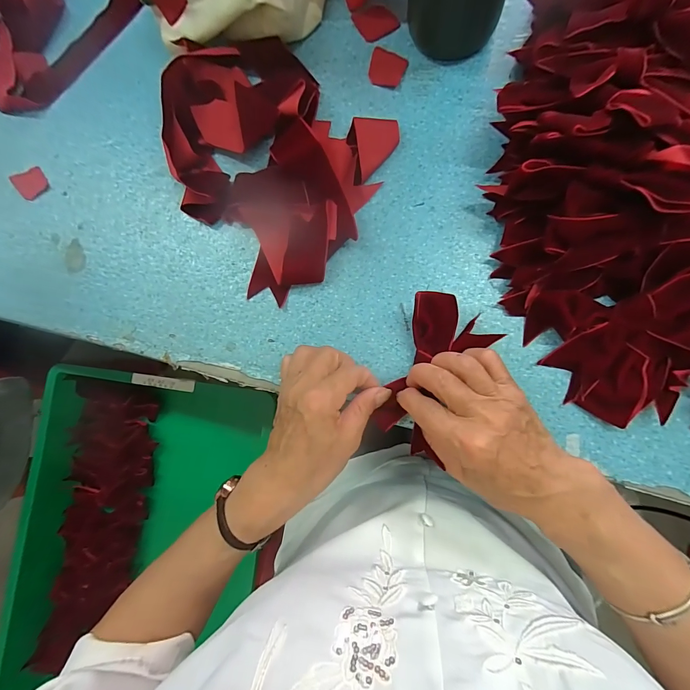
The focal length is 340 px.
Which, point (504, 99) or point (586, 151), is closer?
point (586, 151)

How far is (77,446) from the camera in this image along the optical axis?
0.577m

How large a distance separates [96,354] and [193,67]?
840 mm

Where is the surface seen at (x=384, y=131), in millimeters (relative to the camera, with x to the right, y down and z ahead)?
(36, -194, 310)

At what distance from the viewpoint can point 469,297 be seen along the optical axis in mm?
297

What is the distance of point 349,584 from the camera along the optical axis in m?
0.209

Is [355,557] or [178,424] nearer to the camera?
[355,557]

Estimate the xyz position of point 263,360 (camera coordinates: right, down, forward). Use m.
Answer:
(-0.076, 0.014, 0.318)

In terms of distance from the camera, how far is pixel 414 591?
20.6 cm

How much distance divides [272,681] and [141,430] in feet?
1.638

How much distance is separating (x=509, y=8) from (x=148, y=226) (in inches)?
15.77

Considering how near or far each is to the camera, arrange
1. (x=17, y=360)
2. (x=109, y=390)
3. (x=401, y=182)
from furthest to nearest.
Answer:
1. (x=17, y=360)
2. (x=109, y=390)
3. (x=401, y=182)

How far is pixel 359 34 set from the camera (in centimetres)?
33.5

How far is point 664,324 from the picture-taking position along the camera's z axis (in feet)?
0.816

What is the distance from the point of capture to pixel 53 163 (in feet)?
1.214

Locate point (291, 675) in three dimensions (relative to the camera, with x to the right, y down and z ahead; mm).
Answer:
(-25, 157, 163)

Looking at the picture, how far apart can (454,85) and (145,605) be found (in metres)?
0.504

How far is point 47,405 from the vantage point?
0.526 m

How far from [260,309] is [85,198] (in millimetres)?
236

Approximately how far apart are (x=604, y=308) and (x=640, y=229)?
58 millimetres

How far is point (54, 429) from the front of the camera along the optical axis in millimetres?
534

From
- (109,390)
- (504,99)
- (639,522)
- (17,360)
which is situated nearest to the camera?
(639,522)

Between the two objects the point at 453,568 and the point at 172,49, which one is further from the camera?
the point at 172,49
